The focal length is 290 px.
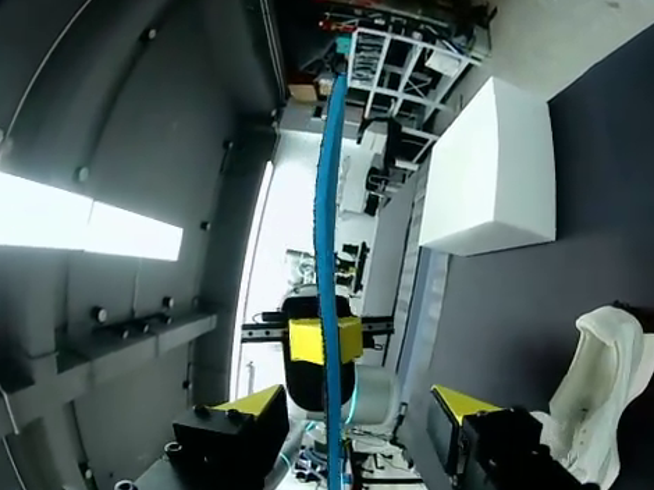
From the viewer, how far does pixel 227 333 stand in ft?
15.666

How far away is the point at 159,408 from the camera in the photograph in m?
3.429

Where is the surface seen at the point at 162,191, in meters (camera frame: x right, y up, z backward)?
(-2.105, 0.732, -3.275)

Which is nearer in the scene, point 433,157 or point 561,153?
point 561,153

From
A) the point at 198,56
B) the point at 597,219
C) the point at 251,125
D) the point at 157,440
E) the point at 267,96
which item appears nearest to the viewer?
the point at 597,219

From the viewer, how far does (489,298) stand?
58.1cm

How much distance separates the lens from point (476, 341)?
23.25 inches

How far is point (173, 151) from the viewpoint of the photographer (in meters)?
3.289

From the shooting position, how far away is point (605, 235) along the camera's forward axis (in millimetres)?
271

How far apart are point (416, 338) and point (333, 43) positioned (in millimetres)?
3276

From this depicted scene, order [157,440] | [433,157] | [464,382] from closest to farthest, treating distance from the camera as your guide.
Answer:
[464,382]
[433,157]
[157,440]

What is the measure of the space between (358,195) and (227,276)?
2.594 m

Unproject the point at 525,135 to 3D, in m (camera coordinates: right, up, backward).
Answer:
(0.341, 0.209, -0.407)

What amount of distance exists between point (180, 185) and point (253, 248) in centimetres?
170.7

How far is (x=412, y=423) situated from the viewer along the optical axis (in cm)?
83.4

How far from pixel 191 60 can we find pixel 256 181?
2481 millimetres

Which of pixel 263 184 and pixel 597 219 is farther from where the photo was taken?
pixel 263 184

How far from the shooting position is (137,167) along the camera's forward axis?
2652 millimetres

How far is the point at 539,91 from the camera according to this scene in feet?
4.717

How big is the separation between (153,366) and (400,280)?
3797mm

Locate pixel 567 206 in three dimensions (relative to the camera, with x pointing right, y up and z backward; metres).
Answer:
(0.397, 0.080, -0.368)

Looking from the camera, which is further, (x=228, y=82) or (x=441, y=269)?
(x=228, y=82)

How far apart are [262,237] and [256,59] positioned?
292.6 cm
